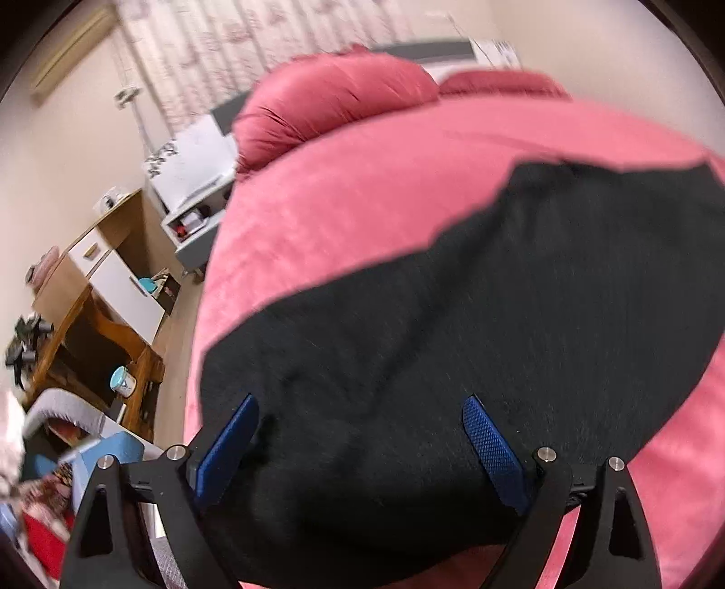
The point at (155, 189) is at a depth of 1300 millimeters.
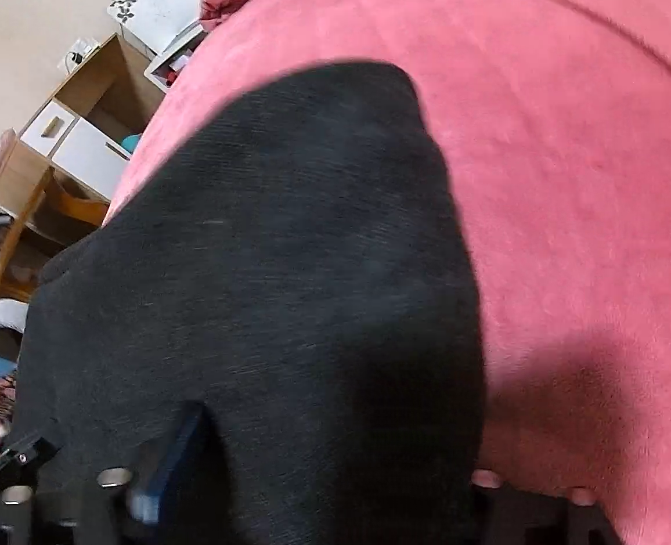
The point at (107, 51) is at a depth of 1382 millimeters.
